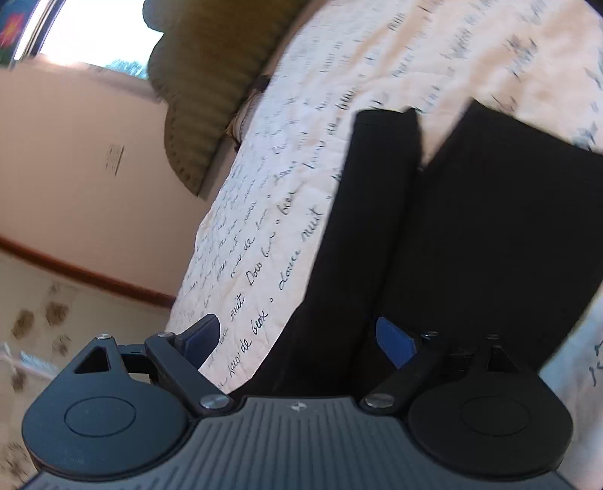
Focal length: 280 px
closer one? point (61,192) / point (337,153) Point (337,153) is nearer the lens.
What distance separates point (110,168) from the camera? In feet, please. The camera is 4.0 feet from point (110,168).
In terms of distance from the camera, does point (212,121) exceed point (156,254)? no
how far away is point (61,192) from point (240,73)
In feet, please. About 4.0 feet, straight-line.
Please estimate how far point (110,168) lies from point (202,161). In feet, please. Roughly 1.8 feet.
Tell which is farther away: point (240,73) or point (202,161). Point (202,161) is more distant.
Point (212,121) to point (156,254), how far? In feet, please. 2.8 feet
